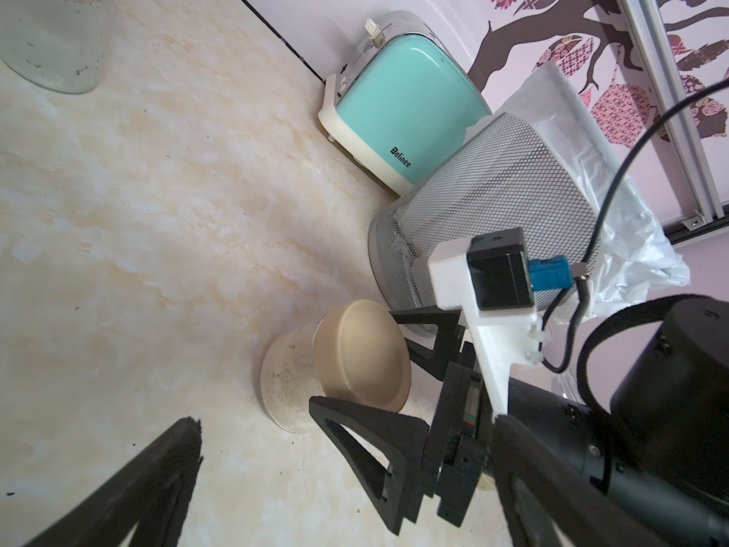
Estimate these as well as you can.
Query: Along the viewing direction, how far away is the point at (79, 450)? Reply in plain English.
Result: The point at (79, 450) lies at roughly 17.3 centimetres from the camera.
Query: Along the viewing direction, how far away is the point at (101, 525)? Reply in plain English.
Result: The point at (101, 525) lies at roughly 5.4 centimetres from the camera.
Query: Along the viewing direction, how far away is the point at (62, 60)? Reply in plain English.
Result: The point at (62, 60) lies at roughly 20.9 centimetres from the camera.
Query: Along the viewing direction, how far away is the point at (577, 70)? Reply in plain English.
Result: The point at (577, 70) lies at roughly 57.6 centimetres from the camera.
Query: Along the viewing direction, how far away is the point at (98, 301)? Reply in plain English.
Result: The point at (98, 301) lies at roughly 20.1 centimetres from the camera.
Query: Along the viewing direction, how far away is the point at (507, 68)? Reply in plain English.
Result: The point at (507, 68) lies at roughly 57.7 centimetres from the camera.
